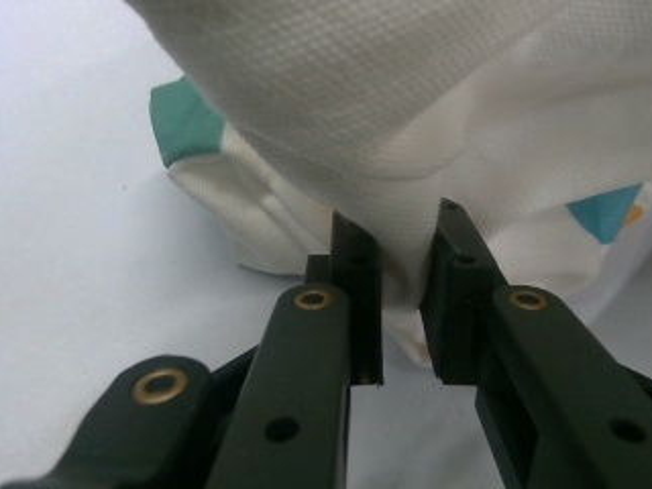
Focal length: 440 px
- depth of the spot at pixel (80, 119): 20.2 centimeters
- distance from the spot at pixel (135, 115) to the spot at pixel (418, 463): 18.1 centimeters
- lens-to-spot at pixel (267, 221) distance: 13.4 centimeters
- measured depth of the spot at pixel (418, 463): 12.7 centimeters
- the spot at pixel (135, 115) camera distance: 20.2 centimeters
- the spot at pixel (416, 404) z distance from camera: 13.5 centimeters
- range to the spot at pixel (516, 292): 7.4 centimeters
